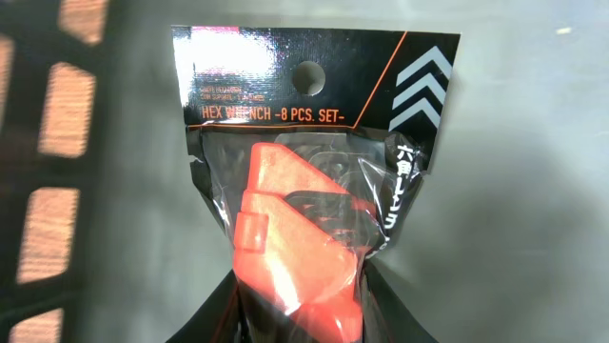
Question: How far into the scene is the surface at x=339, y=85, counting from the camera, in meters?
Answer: 0.089 meters.

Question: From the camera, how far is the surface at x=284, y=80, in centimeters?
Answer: 8.9 centimeters.

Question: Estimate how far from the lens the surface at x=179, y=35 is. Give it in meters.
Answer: 0.088 meters.

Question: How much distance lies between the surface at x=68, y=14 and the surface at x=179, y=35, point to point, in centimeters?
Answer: 3.5 centimeters.

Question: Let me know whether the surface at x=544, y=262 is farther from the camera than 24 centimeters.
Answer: No.

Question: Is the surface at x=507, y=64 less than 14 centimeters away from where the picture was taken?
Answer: Yes.

